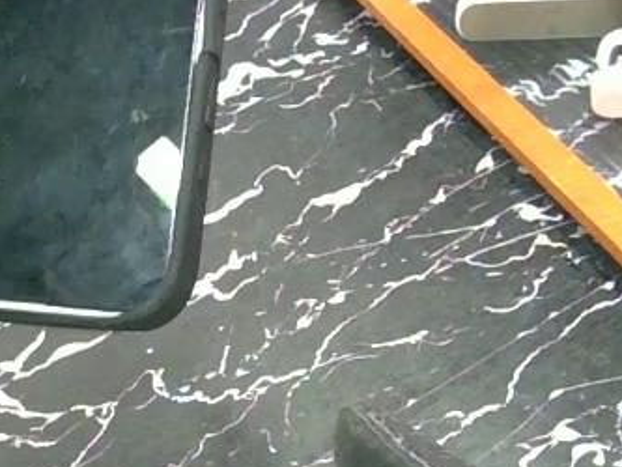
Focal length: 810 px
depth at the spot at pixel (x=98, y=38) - 0.176 meters
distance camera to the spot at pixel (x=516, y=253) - 0.433 meters
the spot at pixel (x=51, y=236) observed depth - 0.169 meters
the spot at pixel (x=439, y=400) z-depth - 0.385 meters
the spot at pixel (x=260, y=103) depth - 0.526 meters
